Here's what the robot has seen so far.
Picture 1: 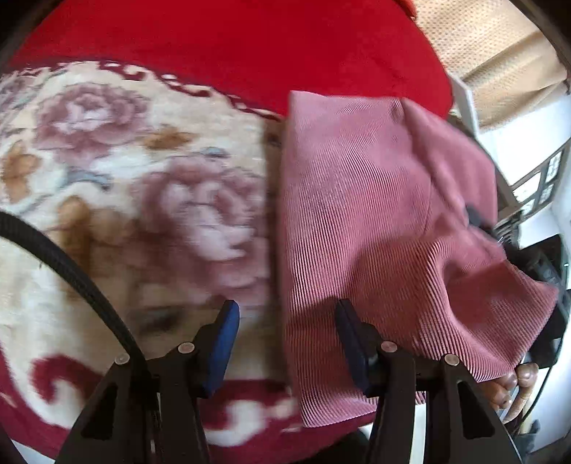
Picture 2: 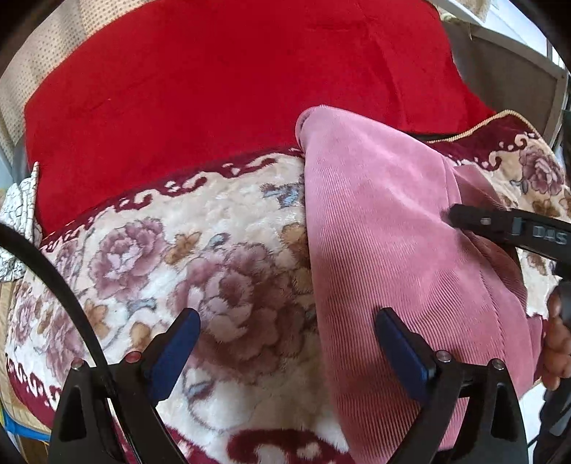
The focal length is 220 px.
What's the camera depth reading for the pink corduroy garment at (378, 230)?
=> 12.8cm.
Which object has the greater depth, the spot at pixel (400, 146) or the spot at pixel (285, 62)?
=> The spot at pixel (285, 62).
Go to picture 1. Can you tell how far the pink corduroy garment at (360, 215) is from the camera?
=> 14.2cm.
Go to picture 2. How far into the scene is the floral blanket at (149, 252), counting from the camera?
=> 24.6cm.
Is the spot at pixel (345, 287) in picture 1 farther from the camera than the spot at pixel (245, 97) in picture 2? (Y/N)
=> N.
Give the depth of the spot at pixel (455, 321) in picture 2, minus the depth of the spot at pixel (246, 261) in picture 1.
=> -5.1cm.
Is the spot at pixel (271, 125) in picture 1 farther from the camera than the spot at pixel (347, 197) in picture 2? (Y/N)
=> Y.
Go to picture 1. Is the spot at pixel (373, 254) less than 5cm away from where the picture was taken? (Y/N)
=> N.
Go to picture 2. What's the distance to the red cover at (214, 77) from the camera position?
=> 34.3cm.
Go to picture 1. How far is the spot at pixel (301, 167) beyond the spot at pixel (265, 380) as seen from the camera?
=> 4.8cm.
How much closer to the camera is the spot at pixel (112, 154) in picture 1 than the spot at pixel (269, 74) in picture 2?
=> 22.1cm.
